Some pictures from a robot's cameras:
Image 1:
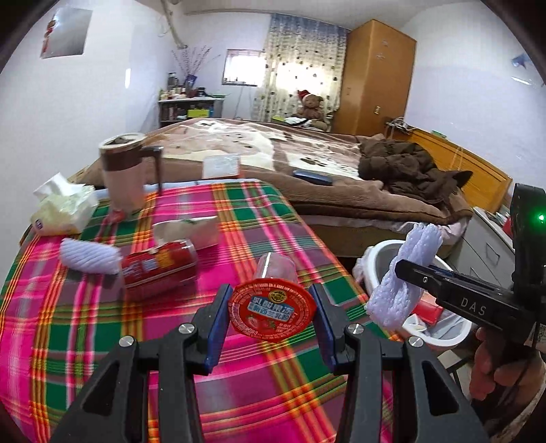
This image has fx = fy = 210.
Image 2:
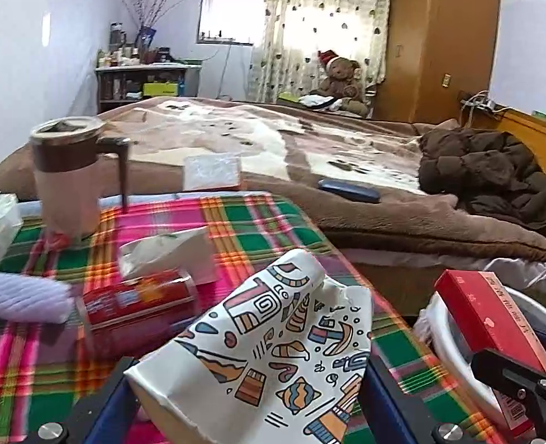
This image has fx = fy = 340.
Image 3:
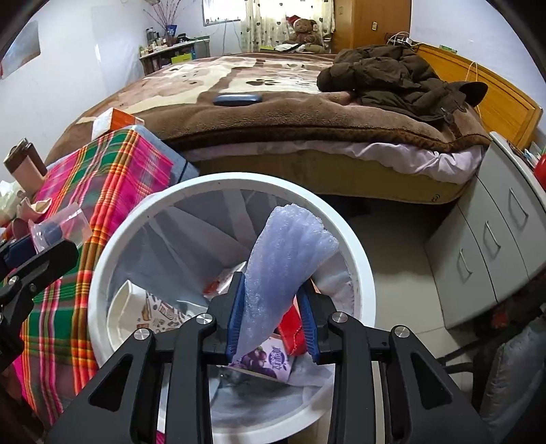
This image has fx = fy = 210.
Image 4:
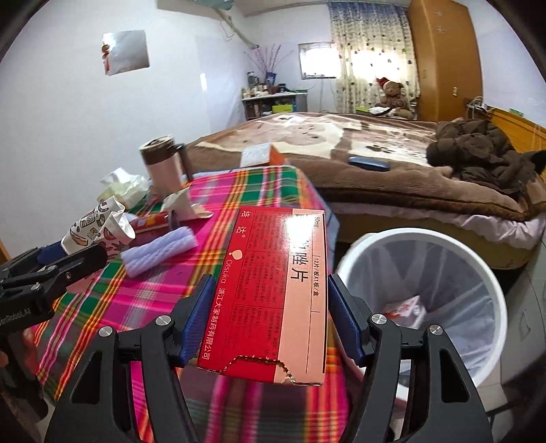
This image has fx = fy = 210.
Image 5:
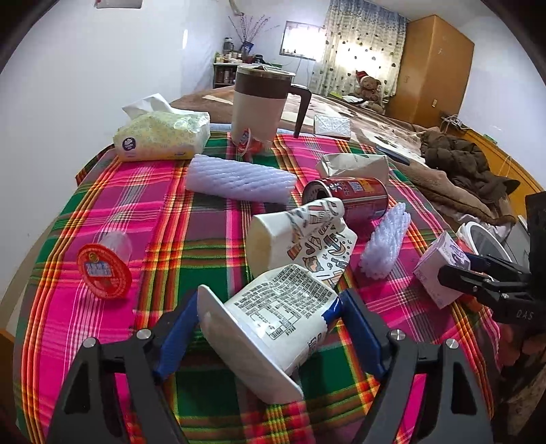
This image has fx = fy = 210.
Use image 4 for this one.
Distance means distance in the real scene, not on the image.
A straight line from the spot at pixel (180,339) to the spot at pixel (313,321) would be 5.9 cm long.
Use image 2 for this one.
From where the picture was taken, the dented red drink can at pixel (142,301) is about 22.1 cm away.
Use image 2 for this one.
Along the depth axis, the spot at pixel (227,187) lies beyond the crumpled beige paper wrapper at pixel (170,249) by 25.8 cm.
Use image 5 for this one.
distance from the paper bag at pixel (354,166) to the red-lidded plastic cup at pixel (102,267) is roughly 26.4 cm
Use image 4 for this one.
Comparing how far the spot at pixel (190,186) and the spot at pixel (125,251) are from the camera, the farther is the spot at pixel (190,186).
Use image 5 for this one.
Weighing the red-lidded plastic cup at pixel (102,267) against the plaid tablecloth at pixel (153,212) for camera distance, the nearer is the red-lidded plastic cup.
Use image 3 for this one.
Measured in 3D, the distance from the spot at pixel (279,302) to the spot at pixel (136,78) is 260.1 cm.
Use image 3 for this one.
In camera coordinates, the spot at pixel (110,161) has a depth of 26.0 cm.
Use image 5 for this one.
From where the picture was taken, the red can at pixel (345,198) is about 17.1 cm away.
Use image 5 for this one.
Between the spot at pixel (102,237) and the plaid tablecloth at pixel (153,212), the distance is 6.0 cm.
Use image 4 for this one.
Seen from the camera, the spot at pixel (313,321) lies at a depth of 9.1 cm.
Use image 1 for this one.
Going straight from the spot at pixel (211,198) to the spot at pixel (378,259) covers 33.1 cm.
